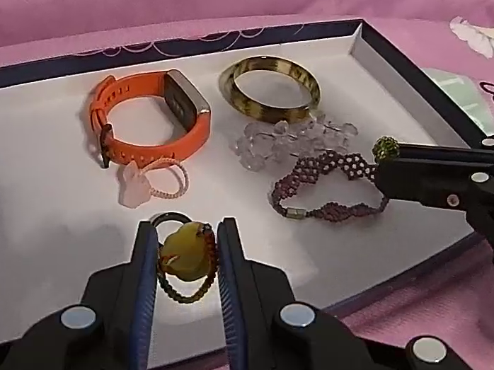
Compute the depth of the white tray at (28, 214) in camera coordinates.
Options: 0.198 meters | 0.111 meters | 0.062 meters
0.198 meters
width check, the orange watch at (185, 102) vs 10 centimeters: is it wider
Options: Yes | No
No
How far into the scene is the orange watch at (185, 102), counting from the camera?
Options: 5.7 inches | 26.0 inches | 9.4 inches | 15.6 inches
9.4 inches
